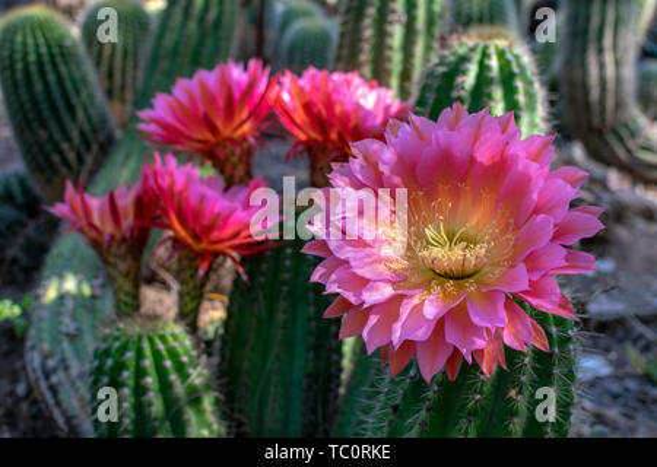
Can you estimate how wide the pink cactus flower at pixel (x=454, y=241) actually is? [cm] Answer: Roughly 11.6 cm
Along the viewing direction, how far away is the pink cactus flower at pixel (x=454, y=241)? [cm] Answer: Roughly 43.3 cm
